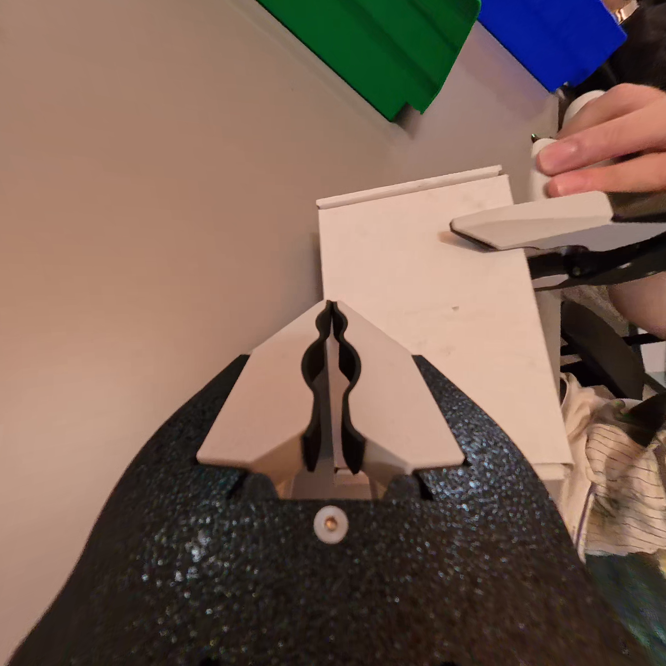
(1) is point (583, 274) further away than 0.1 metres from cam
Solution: Yes
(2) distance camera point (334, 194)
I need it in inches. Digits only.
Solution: 9
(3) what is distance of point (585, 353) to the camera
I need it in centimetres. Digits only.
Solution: 44
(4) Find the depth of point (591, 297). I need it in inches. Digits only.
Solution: 48
